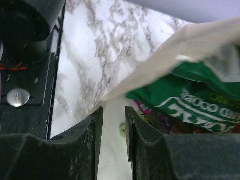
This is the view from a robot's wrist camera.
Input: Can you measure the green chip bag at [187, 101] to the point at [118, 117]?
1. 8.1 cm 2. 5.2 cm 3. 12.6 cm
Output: 3
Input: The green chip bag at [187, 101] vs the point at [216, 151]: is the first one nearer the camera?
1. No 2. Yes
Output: 1
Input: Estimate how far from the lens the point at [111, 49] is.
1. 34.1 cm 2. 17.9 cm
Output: 1
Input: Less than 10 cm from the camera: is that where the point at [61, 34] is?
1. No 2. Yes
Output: 1
